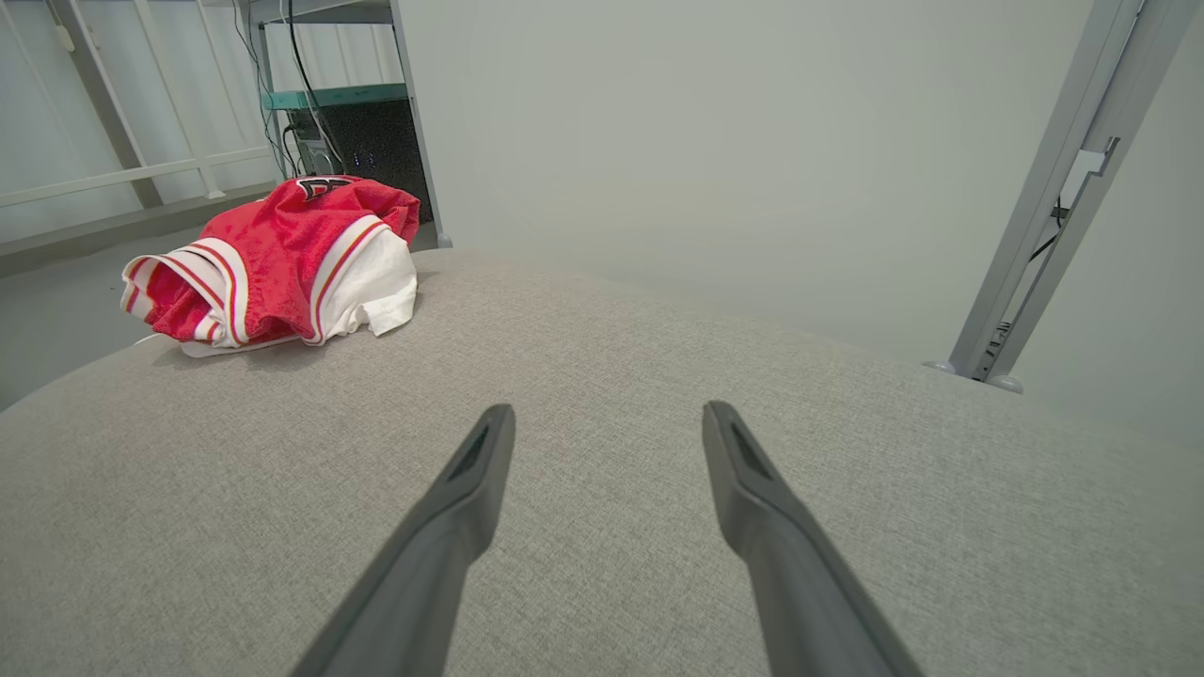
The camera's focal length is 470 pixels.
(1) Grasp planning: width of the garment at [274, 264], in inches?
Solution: 4.3 in
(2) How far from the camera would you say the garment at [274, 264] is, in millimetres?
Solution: 316 mm
